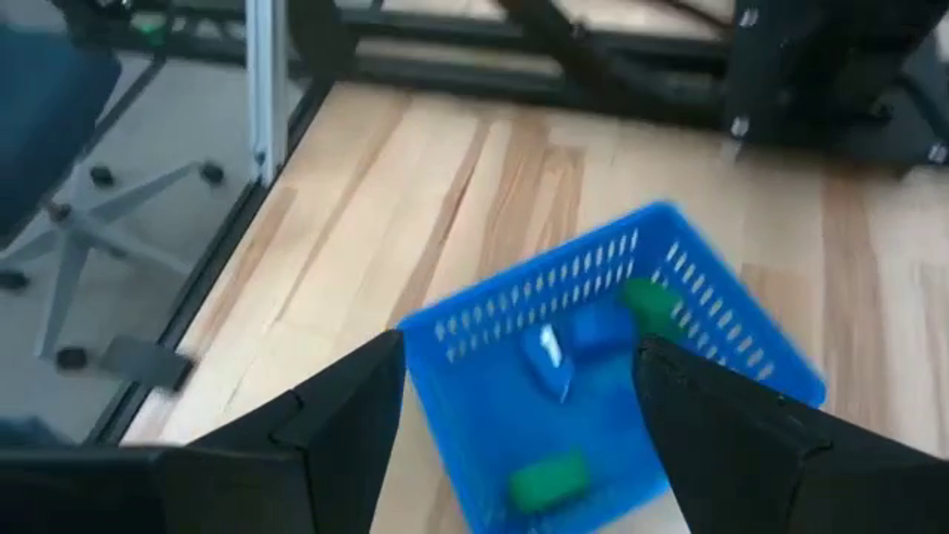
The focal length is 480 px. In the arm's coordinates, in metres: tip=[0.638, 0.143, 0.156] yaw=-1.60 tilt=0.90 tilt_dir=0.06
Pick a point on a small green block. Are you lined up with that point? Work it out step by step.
Small green block: pixel (544, 484)
Where the gripper would land, going straight down: (533, 465)
Error right in the image ≈ 0.004 m
Error up in the image ≈ -0.013 m
Image right, in the arm's axes = (cos(yaw), sin(yaw)) = (cos(-1.60), sin(-1.60)) = (-0.029, -1.000)
Image up, in the arm's axes = (-sin(yaw), cos(yaw)) = (1.000, -0.029)
Move = error right × image right + error up × image up = 0.004 × (-0.029, -1.000) + (-0.013) × (1.000, -0.029) = (-0.013, -0.004) m
Goal = tip + move = (0.638, 0.143) + (-0.013, -0.004) = (0.625, 0.139) m
Distance to move = √((-0.013)² + (-0.004)²) = 0.014 m
Lined up (within 0.02 m)? 0.014 < 0.02, so yes
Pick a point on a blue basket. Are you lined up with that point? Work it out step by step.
Blue basket: pixel (498, 424)
Where the gripper would land, going straight down: (533, 465)
Error right in the image ≈ -0.018 m
Error up in the image ≈ 0.020 m
Image right, in the arm's axes = (cos(yaw), sin(yaw)) = (cos(-1.60), sin(-1.60)) = (-0.029, -1.000)
Image up, in the arm's axes = (-sin(yaw), cos(yaw)) = (1.000, -0.029)
Move = error right × image right + error up × image up = -0.018 × (-0.029, -1.000) + 0.020 × (1.000, -0.029) = (0.021, 0.017) m
Goal = tip + move = (0.638, 0.143) + (0.021, 0.017) = (0.659, 0.160) m
Distance to move = √(0.021² + 0.017²) = 0.027 m
Lined up (within 0.02 m)? 0.027 ≥ 0.02, so no
